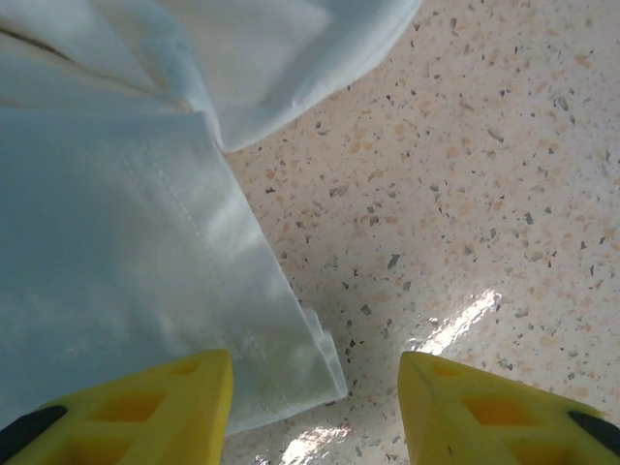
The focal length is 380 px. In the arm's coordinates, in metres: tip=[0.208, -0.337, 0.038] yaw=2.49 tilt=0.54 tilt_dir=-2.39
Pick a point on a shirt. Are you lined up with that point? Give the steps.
Shirt: at (291, 349)
Going straight down, the gripper lands at: (308, 349)
Error right in the picture ≈ -0.005 m
Error up in the picture ≈ 0.000 m
Picture right, in the arm's axes = (cos(yaw), sin(yaw)) = (cos(2.49), sin(2.49)) = (-0.795, 0.606)
Picture up, in the arm's axes = (-sin(yaw), cos(yaw)) = (-0.606, -0.795)
Move = error right * picture right + error up * picture up = -0.005 * (-0.795, 0.606) + 0.000 * (-0.606, -0.795) = (0.004, -0.003) m
New position = tip + move = (0.208, -0.337) + (0.004, -0.003) = (0.212, -0.340) m
Length of the move = sqrt(0.004^2 + (-0.003)^2) = 0.005 m
Lined up (within 0.02 m)? 0.005 < 0.02, so yes
